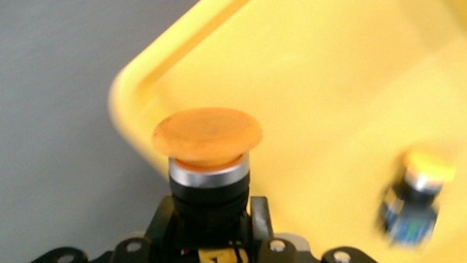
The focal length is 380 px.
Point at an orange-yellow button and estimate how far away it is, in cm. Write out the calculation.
Location: (205, 138)
Edge pixels: (152, 139), (261, 139)
Size in pixels = 261 - 152 = 109 px
Actual size ≈ 3.8 cm
Distance = focal length × actual size / size in pixels = 380 × 3.8 / 109 = 13.2 cm
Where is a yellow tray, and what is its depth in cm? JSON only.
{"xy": [369, 35], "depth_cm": 28.1}
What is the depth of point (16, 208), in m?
0.32
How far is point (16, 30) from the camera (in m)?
0.28
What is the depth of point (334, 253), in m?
0.11
